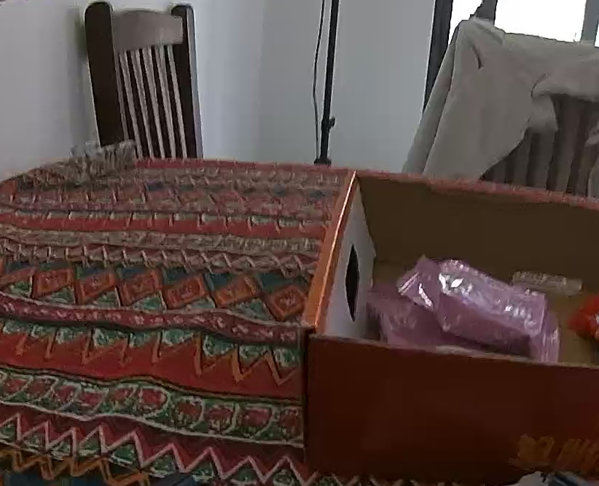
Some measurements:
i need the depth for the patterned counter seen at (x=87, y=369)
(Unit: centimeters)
28.6 cm

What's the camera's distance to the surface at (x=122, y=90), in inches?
33.5 in

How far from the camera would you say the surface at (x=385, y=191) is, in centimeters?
40.0 cm

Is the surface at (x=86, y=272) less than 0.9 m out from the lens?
yes

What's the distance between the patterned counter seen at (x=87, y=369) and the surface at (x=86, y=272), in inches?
5.1 in

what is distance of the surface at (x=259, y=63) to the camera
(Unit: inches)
72.3 in

